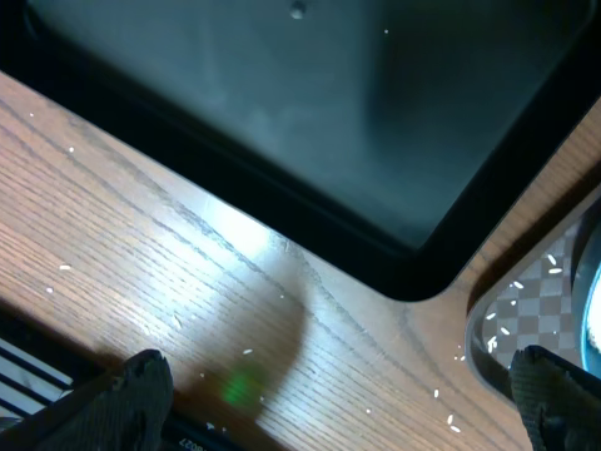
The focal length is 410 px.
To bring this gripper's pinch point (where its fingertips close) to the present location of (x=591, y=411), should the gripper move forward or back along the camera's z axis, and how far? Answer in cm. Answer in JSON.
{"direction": "back", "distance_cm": 3.3}

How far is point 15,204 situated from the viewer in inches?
10.43

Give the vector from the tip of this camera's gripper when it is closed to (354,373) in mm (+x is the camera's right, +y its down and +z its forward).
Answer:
(29, 65, 174)

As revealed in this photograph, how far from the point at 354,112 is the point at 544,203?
0.384 ft

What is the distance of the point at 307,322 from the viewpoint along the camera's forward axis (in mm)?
262

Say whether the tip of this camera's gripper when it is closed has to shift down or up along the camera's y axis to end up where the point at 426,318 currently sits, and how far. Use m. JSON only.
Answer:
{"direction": "down", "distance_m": 0.024}

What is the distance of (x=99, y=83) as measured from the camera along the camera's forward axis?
230 mm

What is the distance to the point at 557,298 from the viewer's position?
227mm

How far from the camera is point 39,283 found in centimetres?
28.1

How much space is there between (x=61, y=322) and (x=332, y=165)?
8.43 inches

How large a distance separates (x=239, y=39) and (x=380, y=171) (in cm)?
10.0

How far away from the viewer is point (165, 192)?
0.247 m

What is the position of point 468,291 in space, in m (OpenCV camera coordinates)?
(0.102, 0.040, 0.238)

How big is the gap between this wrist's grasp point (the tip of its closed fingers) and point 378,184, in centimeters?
14.5

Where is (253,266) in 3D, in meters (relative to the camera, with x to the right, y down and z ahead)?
(-0.028, 0.025, 0.255)

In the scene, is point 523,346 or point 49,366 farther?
point 49,366

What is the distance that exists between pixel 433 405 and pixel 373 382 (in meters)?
0.045

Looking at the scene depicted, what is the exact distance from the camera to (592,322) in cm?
22.2

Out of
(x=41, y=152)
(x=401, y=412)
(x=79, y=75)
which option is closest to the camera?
(x=79, y=75)

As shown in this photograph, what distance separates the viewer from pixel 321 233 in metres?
0.223

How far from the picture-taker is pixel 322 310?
0.844ft

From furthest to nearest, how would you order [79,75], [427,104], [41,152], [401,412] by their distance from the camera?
[401,412]
[41,152]
[79,75]
[427,104]

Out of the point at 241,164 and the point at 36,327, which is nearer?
the point at 241,164

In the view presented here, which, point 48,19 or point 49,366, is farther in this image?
point 49,366

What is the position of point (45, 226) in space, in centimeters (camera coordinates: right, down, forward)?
(-15.8, 0.0, 26.6)

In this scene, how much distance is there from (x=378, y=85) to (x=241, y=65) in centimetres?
7.2

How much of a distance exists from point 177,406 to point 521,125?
289 millimetres
